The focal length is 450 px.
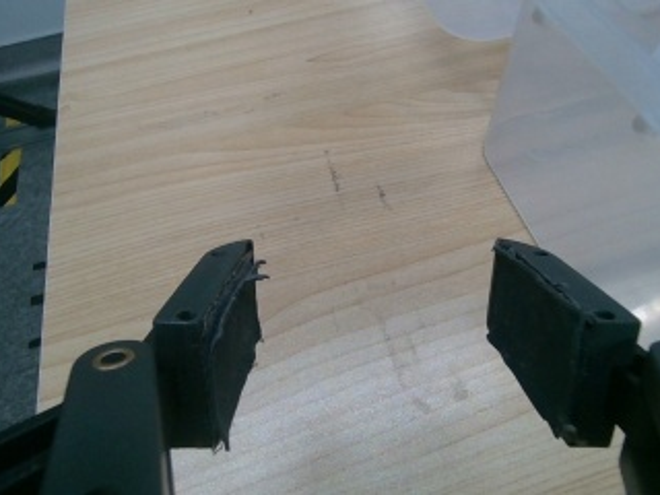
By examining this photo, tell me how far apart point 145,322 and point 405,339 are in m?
0.115

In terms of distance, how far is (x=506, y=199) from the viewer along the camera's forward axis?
223mm

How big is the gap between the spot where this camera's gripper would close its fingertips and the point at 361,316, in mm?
85

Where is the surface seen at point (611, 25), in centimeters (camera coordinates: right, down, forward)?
(8.3, -6.5, 13.0)

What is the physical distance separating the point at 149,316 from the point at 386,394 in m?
0.110

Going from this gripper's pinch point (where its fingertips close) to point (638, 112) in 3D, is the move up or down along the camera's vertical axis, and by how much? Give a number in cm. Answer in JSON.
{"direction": "up", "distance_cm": 4.7}

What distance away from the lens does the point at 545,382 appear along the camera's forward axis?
82mm

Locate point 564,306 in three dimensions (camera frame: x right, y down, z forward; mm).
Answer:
(40, 10, 76)

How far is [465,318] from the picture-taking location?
0.191 meters

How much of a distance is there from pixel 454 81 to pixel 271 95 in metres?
0.112

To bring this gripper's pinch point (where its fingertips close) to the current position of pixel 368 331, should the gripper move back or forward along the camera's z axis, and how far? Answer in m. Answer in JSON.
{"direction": "forward", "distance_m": 0.078}

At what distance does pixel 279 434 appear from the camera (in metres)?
0.172

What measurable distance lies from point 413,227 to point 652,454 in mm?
159

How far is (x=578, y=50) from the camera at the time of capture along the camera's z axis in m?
0.151

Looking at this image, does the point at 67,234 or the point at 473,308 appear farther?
the point at 67,234

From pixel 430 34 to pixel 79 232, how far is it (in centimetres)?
24.6

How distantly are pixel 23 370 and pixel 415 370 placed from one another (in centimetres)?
89.4

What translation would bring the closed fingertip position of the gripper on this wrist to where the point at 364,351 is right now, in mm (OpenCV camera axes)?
(5, 36, 74)

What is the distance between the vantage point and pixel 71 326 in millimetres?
201

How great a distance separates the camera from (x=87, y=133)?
0.266 metres

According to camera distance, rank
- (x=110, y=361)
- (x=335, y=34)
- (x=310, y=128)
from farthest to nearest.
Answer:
(x=335, y=34) → (x=310, y=128) → (x=110, y=361)

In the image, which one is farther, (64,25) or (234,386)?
(64,25)

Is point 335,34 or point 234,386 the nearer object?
point 234,386

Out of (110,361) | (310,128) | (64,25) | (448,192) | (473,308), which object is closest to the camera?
(110,361)

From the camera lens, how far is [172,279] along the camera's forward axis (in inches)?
8.30

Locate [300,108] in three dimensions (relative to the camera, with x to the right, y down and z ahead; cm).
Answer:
(-1.8, -8.3, 26.6)

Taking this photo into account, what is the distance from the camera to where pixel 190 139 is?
0.258 meters
